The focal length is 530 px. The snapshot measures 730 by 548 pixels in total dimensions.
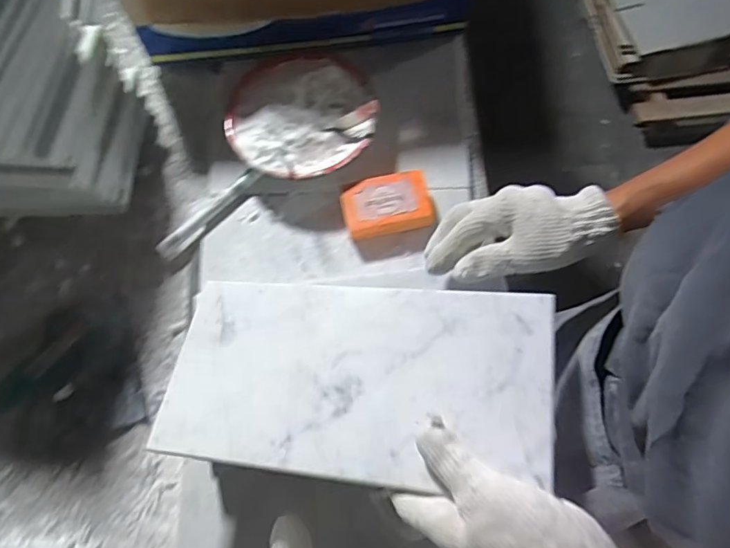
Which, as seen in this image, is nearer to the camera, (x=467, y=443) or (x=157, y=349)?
(x=467, y=443)

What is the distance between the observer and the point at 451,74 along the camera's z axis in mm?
676

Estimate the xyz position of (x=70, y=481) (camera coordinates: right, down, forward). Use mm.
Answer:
(-289, 203, 535)

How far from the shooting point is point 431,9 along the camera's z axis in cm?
63.4

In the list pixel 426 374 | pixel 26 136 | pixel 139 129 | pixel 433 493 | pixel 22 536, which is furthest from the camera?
pixel 139 129

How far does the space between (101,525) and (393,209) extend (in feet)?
1.374

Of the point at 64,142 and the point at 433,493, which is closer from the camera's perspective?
the point at 433,493

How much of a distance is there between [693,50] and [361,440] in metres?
1.592

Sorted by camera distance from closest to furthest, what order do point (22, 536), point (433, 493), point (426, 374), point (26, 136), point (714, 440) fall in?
1. point (714, 440)
2. point (433, 493)
3. point (426, 374)
4. point (26, 136)
5. point (22, 536)

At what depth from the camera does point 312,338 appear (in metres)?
0.438

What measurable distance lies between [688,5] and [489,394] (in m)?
1.561

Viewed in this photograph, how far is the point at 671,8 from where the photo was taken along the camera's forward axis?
1.434 metres

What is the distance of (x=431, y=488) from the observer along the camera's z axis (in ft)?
1.175

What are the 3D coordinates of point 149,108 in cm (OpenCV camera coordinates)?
(-27.4, -21.1, 68.2)

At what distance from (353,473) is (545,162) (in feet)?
4.427

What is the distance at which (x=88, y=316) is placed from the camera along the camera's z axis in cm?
57.6

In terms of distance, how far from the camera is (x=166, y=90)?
0.690 metres

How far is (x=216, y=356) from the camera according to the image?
1.474 ft

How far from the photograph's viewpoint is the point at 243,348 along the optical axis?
447 mm

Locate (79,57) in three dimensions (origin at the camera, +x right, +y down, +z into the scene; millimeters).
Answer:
(-274, -208, 515)

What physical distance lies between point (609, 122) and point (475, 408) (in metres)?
1.466

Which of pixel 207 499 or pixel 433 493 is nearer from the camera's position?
pixel 433 493

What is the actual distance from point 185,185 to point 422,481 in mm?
450
